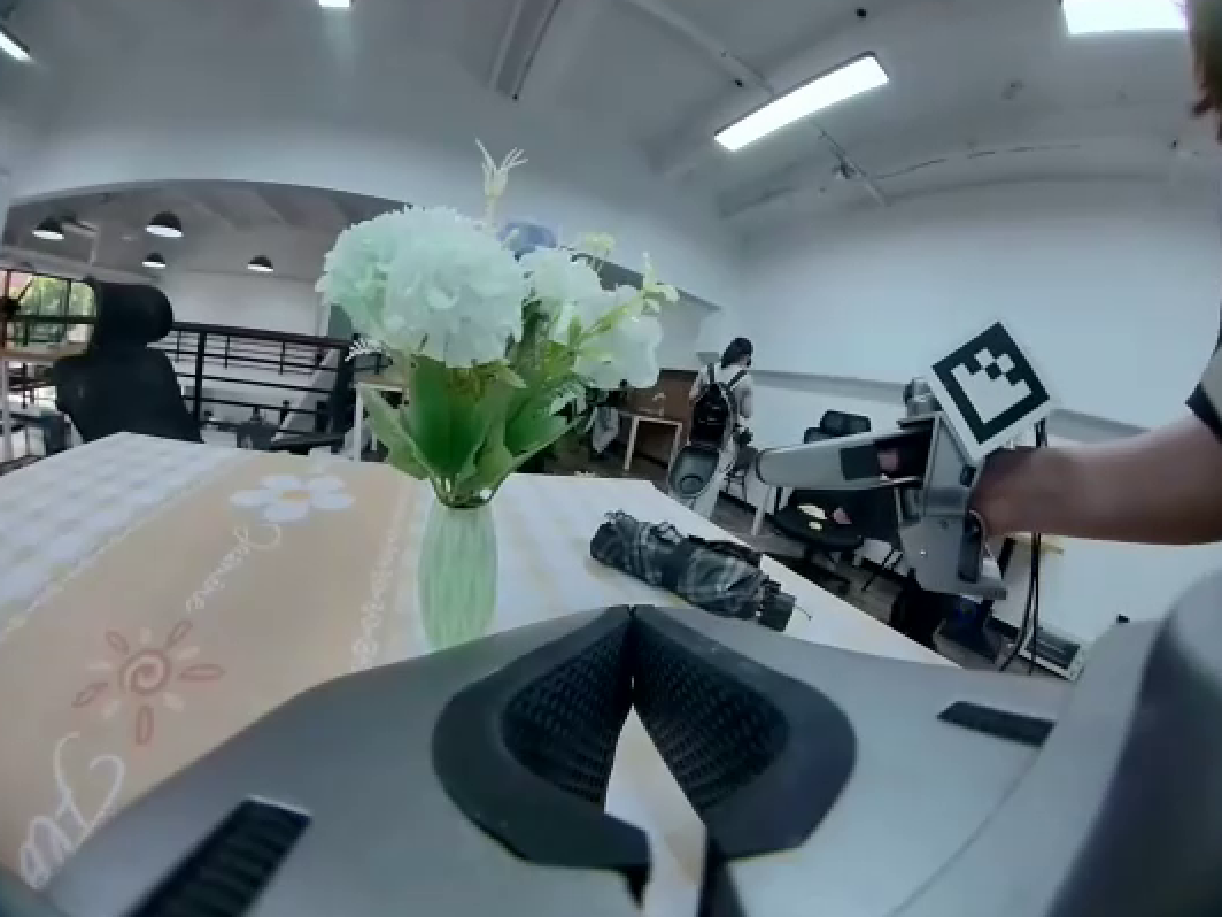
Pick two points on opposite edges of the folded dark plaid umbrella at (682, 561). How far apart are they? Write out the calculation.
Physical size ≈ 25.1 cm
Edges: (596, 530), (795, 603)
Apparent size = sqrt((795 - 596)^2 + (603 - 530)^2) = 212 px
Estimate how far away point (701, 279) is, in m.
3.686
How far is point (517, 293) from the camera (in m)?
0.100
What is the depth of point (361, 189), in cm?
197.1
